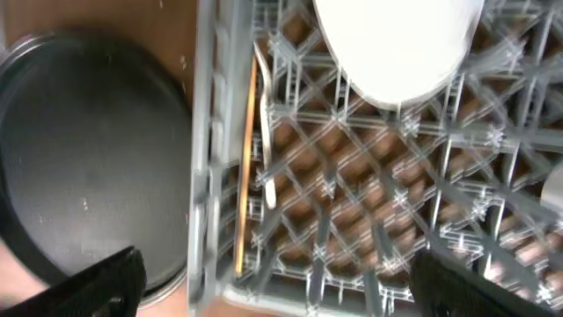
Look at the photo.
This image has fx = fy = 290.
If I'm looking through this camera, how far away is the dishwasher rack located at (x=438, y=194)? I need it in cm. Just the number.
27.4
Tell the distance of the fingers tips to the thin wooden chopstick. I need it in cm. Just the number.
21.8
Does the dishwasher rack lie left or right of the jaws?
right
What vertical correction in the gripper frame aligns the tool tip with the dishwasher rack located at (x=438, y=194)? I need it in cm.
7.4 down
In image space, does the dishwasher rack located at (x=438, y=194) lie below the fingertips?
no
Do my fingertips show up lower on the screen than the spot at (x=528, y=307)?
no
